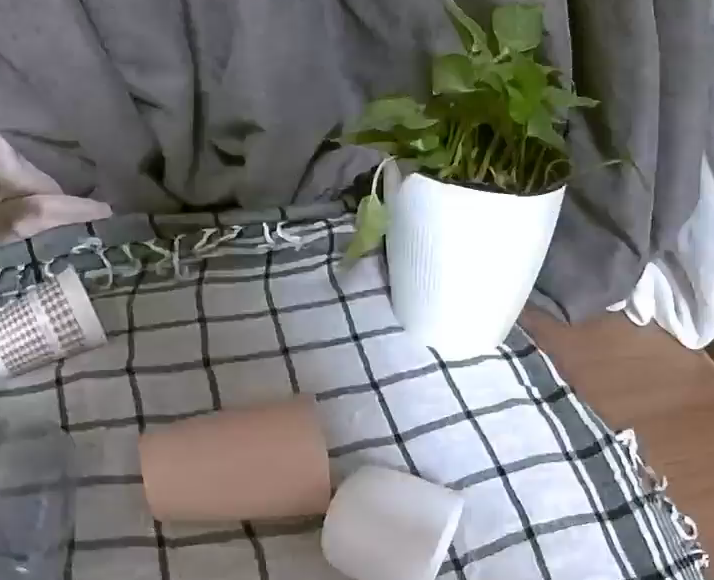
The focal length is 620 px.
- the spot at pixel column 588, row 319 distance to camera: 22.8 in
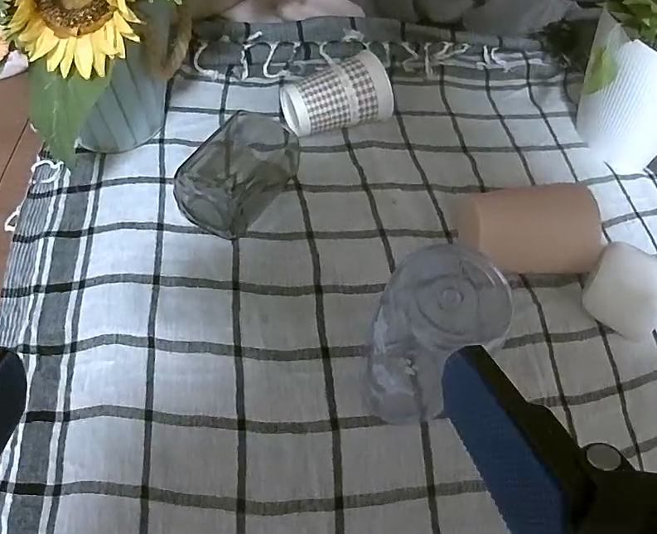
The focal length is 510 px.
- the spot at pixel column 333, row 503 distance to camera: 11.7 in
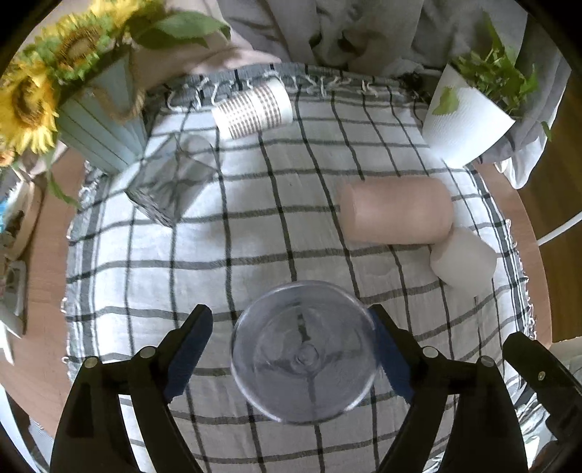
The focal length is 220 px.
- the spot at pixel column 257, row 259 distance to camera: 8.7 in
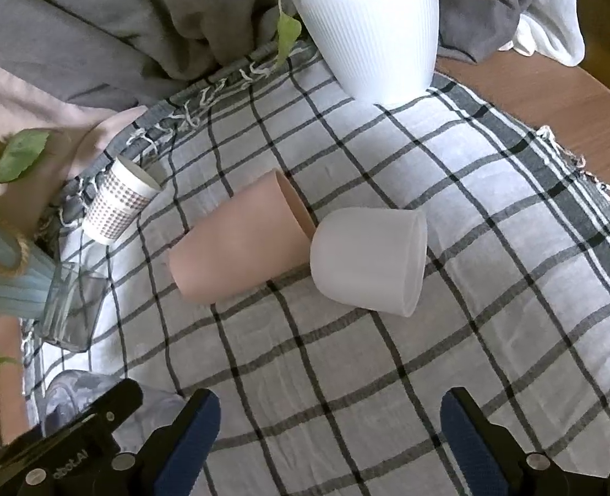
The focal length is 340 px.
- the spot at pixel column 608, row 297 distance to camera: 7.0 in
